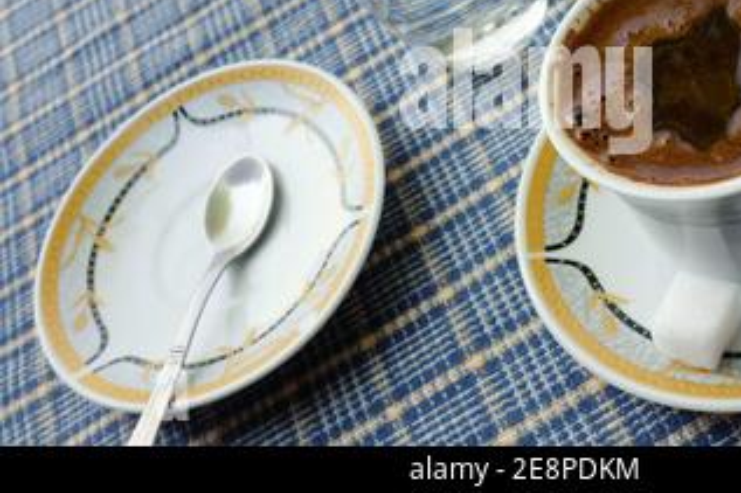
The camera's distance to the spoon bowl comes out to 45.7 centimetres.
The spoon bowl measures 1.6 centimetres across.
